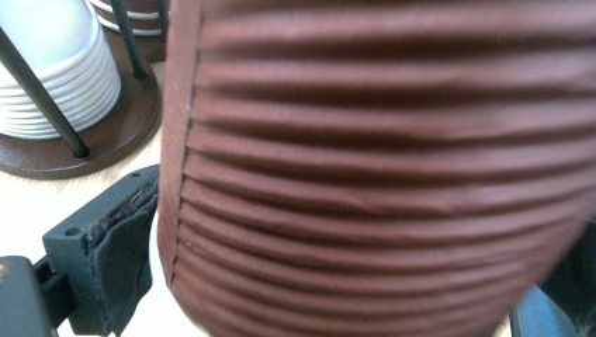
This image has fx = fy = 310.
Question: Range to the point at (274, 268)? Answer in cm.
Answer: 5 cm

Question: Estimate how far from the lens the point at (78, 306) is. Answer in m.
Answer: 0.06 m

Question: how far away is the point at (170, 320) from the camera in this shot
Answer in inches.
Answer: 6 in

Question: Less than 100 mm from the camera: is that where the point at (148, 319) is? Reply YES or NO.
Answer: NO

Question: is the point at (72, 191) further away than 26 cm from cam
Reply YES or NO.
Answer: NO

